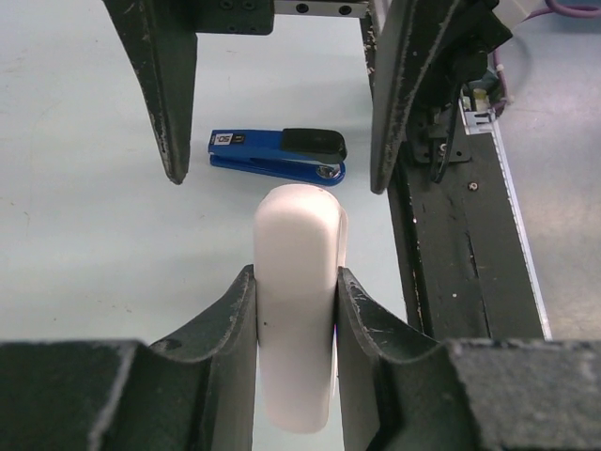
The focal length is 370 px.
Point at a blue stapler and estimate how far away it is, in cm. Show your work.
Location: (307, 155)
Edge pixels: (208, 148), (344, 159)
Size in pixels = √((344 − 208)² + (159 − 148)²) = 136 px
Actual size ≈ 14.7 cm
Depth = focal length × actual size ÷ size in pixels = 370 × 14.7 ÷ 136 = 40.0 cm
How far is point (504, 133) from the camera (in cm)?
45.5
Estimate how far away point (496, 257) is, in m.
0.405
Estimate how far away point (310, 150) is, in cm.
36.9
